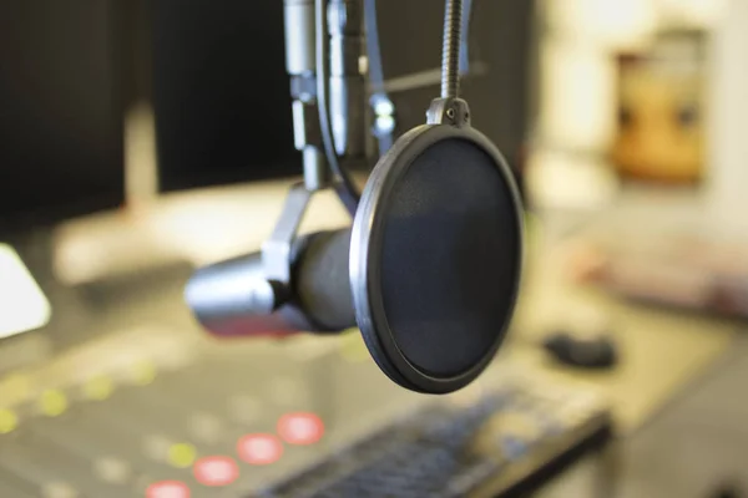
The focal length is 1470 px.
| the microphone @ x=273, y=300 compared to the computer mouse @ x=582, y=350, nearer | the microphone |
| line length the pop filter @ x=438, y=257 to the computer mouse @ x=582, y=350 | 2 feet |
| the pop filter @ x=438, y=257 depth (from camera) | 3 feet |
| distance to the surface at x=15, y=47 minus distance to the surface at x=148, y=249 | -1 foot |
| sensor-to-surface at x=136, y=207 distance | 4 feet |
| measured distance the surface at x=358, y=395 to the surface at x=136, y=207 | 1 foot |
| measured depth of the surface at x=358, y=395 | 4 feet |
